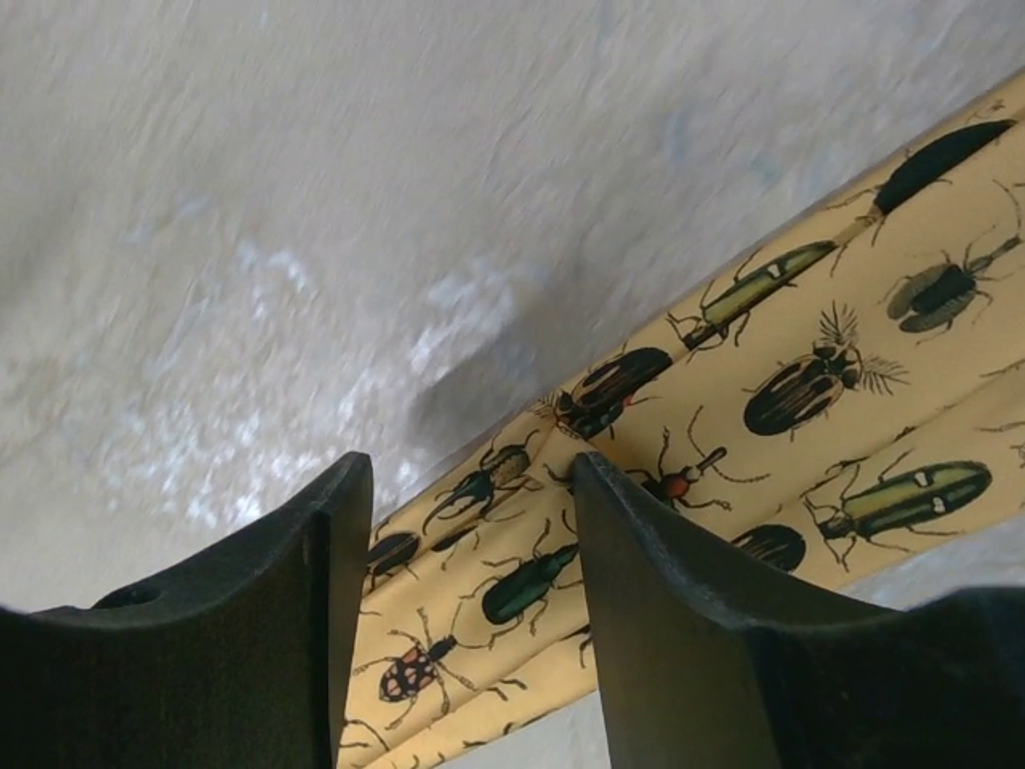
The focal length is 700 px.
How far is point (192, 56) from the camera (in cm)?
15.2
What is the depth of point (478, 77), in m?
0.139
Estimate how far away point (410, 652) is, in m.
0.168
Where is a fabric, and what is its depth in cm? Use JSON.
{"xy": [884, 388], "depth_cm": 12.9}
